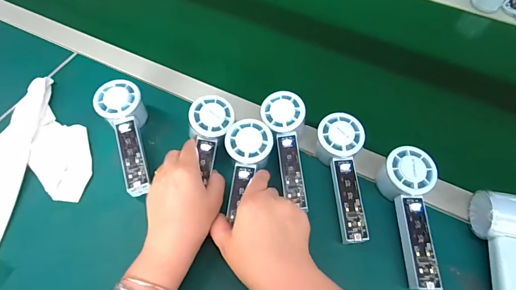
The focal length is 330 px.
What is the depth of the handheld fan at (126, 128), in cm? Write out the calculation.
Endpoints: (104, 83), (147, 192)
Actual size ≈ 15.9 cm
Size in pixels = √((147 - 104)² + (192 - 83)²) = 117 px
Depth = focal length × actual size / size in pixels = 330 × 15.9 / 117 = 44.8 cm
